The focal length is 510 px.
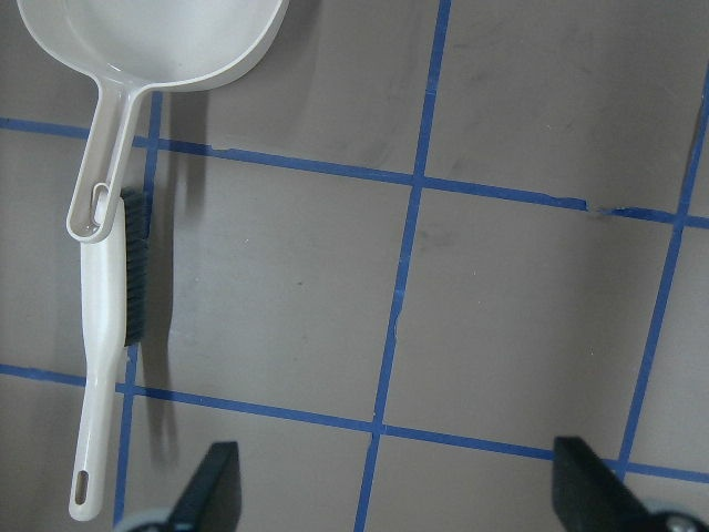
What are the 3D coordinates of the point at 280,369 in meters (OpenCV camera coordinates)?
(-0.077, 0.103, 0.492)

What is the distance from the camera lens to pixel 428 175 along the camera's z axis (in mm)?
462

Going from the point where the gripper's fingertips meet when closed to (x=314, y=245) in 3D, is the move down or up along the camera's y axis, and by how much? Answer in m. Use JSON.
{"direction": "up", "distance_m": 0.076}

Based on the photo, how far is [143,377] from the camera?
0.499 meters

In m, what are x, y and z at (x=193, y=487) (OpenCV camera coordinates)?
(-0.039, 0.052, 0.119)

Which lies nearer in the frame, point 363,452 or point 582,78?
point 582,78

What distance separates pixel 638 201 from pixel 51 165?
1.765ft

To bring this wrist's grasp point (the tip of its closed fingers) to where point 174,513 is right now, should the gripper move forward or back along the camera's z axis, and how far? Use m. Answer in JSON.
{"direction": "back", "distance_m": 0.049}

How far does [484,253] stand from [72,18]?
0.412 meters

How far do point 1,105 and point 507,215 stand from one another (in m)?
0.477

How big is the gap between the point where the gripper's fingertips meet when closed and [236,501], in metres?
0.049

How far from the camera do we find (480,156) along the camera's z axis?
0.458m

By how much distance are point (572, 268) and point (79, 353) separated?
476mm

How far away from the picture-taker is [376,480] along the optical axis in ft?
1.649

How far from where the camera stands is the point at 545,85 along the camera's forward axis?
44.8cm

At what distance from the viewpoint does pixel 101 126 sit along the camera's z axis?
1.276 feet

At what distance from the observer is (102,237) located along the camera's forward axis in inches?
15.19

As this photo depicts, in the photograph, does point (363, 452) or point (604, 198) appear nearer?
point (604, 198)

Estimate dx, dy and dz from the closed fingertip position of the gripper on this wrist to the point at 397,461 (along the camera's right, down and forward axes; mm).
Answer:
(24, 134, 339)

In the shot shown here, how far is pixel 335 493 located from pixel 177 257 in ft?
0.908

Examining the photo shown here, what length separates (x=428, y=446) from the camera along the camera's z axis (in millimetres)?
496

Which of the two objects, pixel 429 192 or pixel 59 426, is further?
pixel 59 426

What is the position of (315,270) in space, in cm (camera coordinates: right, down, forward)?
(-4.3, 0.8, 47.8)

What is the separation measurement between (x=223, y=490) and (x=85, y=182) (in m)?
0.326

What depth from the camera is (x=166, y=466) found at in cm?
51.0
